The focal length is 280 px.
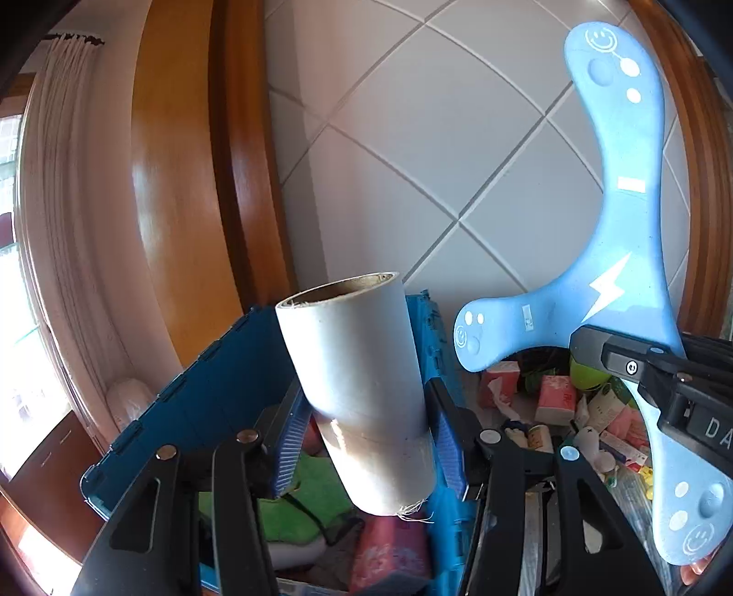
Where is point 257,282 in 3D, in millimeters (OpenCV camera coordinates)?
(-265, -68, 653)

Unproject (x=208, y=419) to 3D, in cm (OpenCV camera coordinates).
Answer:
(-26.2, 18.2, 39.1)

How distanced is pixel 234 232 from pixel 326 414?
0.630m

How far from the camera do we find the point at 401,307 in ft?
0.304

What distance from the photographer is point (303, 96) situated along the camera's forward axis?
563 millimetres

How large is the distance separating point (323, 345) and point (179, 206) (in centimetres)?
69.3

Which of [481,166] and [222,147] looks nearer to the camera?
[222,147]

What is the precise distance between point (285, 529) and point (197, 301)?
598 mm

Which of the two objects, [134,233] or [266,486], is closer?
[266,486]

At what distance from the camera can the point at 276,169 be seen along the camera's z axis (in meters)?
0.586

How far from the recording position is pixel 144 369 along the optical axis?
99.1 cm

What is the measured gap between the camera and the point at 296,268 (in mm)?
744

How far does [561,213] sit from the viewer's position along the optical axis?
609 mm

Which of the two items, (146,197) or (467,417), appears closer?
(467,417)

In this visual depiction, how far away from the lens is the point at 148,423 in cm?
27.2

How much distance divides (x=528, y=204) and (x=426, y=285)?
36.4 cm

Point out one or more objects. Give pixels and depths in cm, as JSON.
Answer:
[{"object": "open blue crate", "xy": [192, 403], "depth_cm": 36.6}, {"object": "pink pack", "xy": [389, 545], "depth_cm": 19.4}, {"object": "cardboard core", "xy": [357, 389], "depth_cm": 8.6}, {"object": "green plush", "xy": [286, 522], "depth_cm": 23.7}]

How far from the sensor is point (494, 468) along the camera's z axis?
6.2cm
